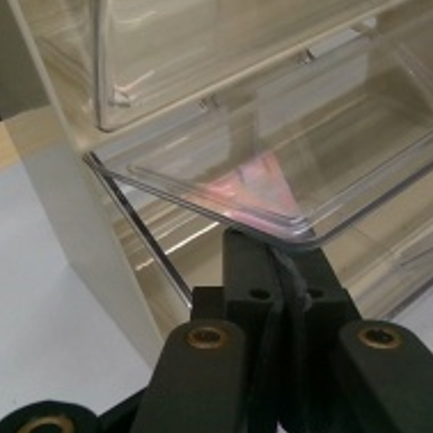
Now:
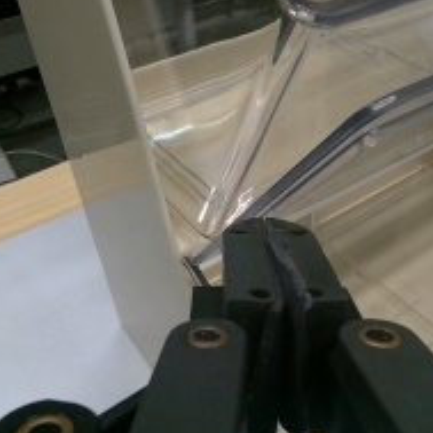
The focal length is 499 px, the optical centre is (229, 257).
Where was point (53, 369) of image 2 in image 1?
[1, 310]
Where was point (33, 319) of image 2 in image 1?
out of view
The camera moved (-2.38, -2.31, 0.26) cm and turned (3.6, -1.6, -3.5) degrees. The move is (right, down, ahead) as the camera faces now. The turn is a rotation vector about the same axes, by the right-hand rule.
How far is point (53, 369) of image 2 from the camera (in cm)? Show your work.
Same point in image 1: (1, 310)
Lens distortion: small
With the camera's turn undone = (1, 310) rotated by (-3.6, 1.6, 3.5) degrees = (12, 327)
Parallax in y = 327 - 369 = -42 px
Pixels from centre = 327 - 257 = 70 px
Depth = (focal length * move down - pixels from centre * move ahead) / parallax = (499 * (-2.31) - 70 * 0.26) / (-42) = (-1152.69 - 18.2) / (-42) = -1170.89 / (-42) = 27.9 cm
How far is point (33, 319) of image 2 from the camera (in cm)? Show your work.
Same point in image 1: out of view, so can't triangulate
Depth by eye ≈ 30.1 cm
